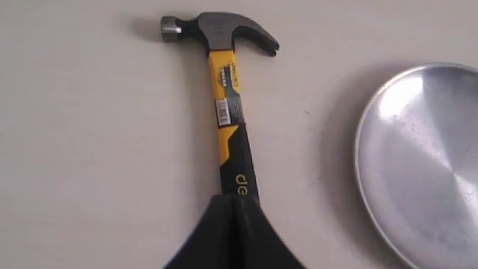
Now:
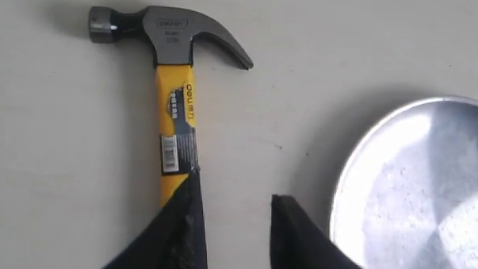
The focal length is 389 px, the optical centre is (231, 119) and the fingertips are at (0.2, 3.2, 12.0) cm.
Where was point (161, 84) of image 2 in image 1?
[213, 63]
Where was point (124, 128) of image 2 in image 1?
[187, 106]
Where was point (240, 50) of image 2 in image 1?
[268, 36]
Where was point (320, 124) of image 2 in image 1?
[337, 94]
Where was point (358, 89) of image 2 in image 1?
[362, 66]
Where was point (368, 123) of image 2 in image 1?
[373, 90]
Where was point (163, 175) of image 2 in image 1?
[219, 128]
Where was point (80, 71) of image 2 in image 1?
[154, 64]
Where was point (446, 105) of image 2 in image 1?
[433, 70]
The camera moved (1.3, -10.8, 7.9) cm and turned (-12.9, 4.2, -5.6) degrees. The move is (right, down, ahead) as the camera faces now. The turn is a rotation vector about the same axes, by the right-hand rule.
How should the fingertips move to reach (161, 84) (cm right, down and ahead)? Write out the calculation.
In image 1: (213, 63)
Lens distortion: small
With the camera's turn undone = (213, 63) rotated by (12.9, -4.2, 5.6) degrees = (193, -35)
Parallax in y = -35 - 84 = -119 px
Pixels from centre = -35 - 119 = -154 px
Depth = (focal length * move down - pixels from centre * move ahead) / parallax = (389 * (-10.8) - (-154) * 7.9) / (-119) = (-4201.2 - (-1216.6)) / (-119) = -2984.6 / (-119) = 25.1 cm
Right of the camera = (x - centre x) * depth / focal length = (161 - 231) * 25.1 / 389 = -4.5 cm
Down from the camera = (y - centre y) * depth / focal length = (84 - 119) * 25.1 / 389 = -2.3 cm
From the fingertips = (right, down, depth) - fingertips = (-4.5, -2.3, 25.1) - (0.2, 3.2, 12.0) = (-4.7, -5.5, 13.1) cm
Is that point where the fingertips would close? no
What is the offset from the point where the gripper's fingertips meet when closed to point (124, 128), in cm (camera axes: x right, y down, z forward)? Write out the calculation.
In image 1: (187, 106)
Lens distortion: small
With the camera's turn undone = (187, 106) rotated by (12.9, -4.2, 5.6) degrees = (162, 10)
Parallax in y = 10 - 128 = -118 px
Pixels from centre = 10 - 119 = -109 px
Depth = (focal length * move down - pixels from centre * move ahead) / parallax = (389 * (-10.8) - (-109) * 7.9) / (-118) = (-4201.2 - (-861.1)) / (-118) = -3340.1 / (-118) = 28.3 cm
Right of the camera = (x - centre x) * depth / focal length = (124 - 231) * 28.3 / 389 = -7.8 cm
Down from the camera = (y - centre y) * depth / focal length = (128 - 119) * 28.3 / 389 = 0.7 cm
From the fingertips = (right, down, depth) - fingertips = (-7.8, 0.7, 28.3) - (0.2, 3.2, 12.0) = (-8.0, -2.5, 16.3) cm
Is that point where the fingertips would close? no
